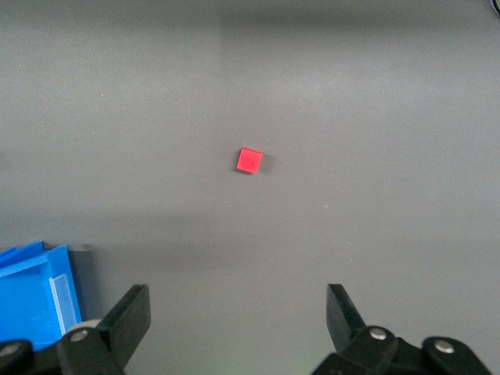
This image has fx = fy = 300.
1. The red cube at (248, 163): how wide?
3.8 centimetres.
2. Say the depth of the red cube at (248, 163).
54.1 centimetres.
